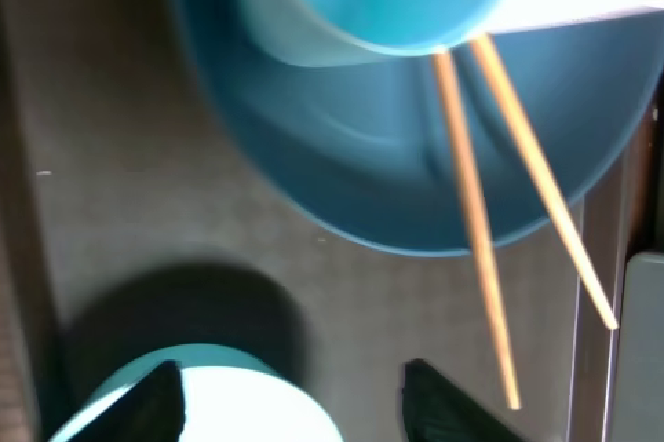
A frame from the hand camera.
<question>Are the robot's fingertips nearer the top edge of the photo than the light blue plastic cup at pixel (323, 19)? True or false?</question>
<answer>false</answer>
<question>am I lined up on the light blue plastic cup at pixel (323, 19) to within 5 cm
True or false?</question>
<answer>false</answer>
